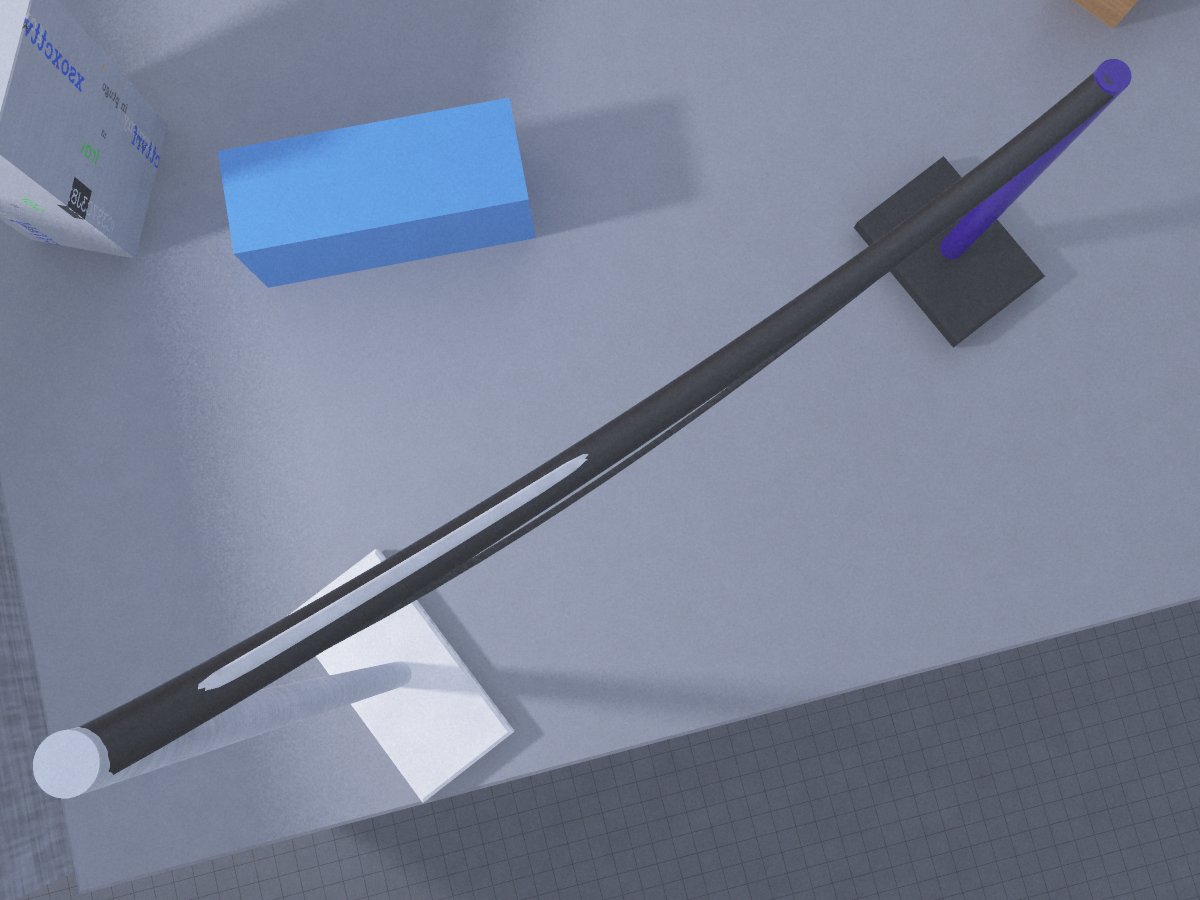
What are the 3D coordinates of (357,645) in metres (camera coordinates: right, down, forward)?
(-0.136, 0.109, 0.685)

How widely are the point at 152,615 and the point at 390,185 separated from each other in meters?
0.281

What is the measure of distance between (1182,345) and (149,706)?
0.640m

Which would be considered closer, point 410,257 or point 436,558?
point 436,558

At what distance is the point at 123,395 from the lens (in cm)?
72.0

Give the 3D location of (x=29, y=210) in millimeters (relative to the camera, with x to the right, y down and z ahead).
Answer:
(-308, -129, 662)

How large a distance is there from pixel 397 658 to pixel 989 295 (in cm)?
39.8

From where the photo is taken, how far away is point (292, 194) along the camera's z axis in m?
0.665

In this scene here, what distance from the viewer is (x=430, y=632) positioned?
0.686 m

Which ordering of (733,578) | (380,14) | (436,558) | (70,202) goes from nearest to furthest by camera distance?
(436,558), (70,202), (733,578), (380,14)

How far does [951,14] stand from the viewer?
75.1cm

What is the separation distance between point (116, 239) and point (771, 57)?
1.321 ft

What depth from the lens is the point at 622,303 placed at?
0.727 meters

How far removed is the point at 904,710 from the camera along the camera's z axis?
4.957ft

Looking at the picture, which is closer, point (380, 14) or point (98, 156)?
point (98, 156)

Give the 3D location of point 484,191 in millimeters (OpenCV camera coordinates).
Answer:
(-63, -140, 665)

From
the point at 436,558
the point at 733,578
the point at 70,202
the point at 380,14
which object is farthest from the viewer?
the point at 380,14

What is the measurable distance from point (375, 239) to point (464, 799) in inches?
38.68

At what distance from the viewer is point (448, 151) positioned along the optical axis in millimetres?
669

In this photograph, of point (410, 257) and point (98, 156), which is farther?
point (410, 257)

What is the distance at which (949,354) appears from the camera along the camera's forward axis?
722mm

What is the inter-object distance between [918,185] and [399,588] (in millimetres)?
487

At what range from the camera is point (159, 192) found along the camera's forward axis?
29.02 inches
